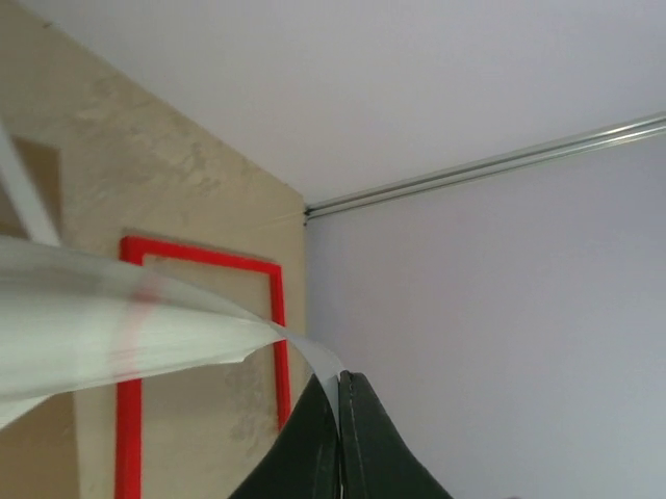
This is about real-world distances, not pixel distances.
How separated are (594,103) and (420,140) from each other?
0.29 m

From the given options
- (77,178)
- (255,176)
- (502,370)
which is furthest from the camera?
(255,176)

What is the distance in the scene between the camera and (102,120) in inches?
20.86

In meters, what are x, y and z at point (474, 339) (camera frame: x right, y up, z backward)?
(0.270, -0.171, -0.783)

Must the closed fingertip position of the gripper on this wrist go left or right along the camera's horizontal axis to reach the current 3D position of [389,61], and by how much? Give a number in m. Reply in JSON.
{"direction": "right", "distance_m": 0.076}

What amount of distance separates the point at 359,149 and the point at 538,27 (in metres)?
0.35

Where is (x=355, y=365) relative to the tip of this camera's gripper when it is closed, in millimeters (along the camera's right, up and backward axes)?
(44, -215, -786)

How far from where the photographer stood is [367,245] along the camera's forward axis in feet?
3.09

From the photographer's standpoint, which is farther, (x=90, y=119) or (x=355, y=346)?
(x=355, y=346)

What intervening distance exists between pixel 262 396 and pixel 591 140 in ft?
2.52

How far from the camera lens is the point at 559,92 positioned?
0.64 metres

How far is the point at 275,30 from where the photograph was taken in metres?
0.51

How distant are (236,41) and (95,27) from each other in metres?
0.17

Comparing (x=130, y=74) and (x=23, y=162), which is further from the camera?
(x=130, y=74)

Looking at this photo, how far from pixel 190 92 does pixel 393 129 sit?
1.128 ft

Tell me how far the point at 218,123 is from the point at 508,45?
462 millimetres

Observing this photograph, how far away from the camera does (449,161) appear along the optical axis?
2.754ft

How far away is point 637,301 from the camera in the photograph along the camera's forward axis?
675mm

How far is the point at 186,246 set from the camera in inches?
24.17

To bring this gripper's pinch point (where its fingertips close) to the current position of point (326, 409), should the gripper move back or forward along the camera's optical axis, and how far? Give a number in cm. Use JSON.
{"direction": "back", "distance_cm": 2.1}

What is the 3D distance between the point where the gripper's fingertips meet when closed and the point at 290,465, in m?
0.04

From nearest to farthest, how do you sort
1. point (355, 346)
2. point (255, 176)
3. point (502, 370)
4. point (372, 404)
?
point (372, 404), point (502, 370), point (255, 176), point (355, 346)

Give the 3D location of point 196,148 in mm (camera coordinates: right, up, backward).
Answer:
(-231, 172, -677)

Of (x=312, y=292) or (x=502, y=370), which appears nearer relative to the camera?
(x=502, y=370)

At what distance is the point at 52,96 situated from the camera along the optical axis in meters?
0.48

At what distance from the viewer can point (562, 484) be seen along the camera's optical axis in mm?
661

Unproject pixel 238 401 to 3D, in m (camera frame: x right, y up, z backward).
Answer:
(-0.156, -0.246, -0.660)
